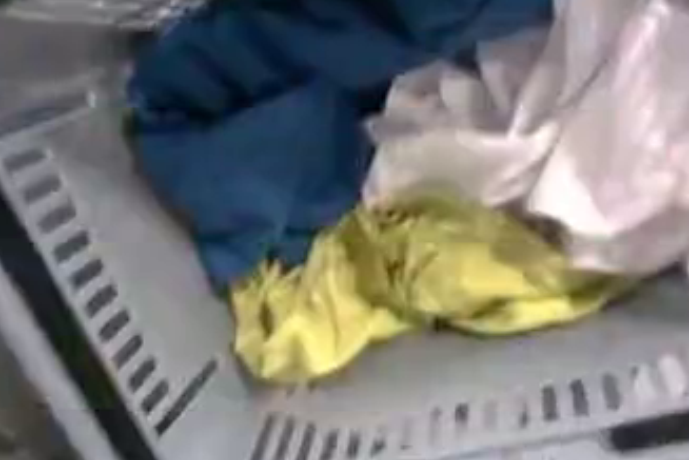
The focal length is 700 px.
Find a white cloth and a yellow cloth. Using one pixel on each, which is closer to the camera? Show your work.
White cloth: pixel (614, 123), depth ≈ 46.0 cm
Yellow cloth: pixel (426, 260), depth ≈ 55.8 cm
Compare the depths: 46.0 < 55.8
Answer: white cloth
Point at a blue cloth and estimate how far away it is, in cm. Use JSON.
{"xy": [262, 77], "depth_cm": 50.9}
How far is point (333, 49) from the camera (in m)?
0.497
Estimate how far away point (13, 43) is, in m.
0.403
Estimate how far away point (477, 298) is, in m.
0.545
